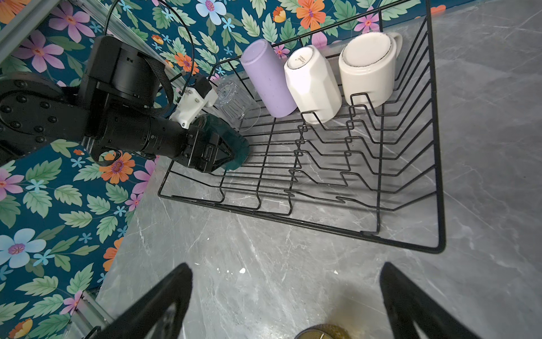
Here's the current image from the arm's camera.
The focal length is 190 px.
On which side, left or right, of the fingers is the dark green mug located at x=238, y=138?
left
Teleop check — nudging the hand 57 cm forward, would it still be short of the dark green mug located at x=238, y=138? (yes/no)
no
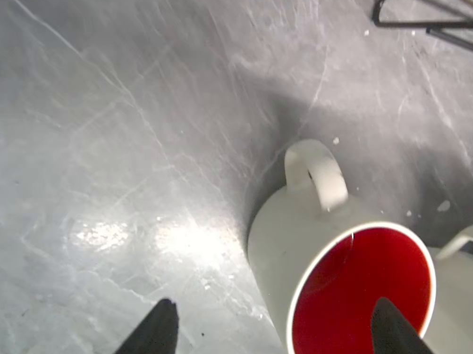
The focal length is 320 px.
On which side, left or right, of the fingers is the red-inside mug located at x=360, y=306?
right
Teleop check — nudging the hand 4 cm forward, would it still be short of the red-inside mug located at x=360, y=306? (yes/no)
yes
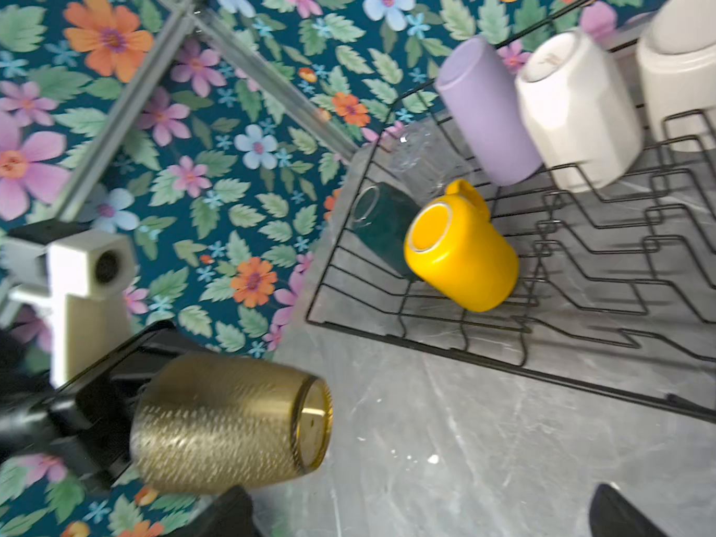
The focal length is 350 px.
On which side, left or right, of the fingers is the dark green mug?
left
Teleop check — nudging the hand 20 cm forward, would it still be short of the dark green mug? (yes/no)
yes
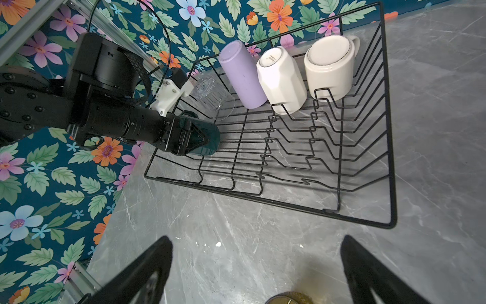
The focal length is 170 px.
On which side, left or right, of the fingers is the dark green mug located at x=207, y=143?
left
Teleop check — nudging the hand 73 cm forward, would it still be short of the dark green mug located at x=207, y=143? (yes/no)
no
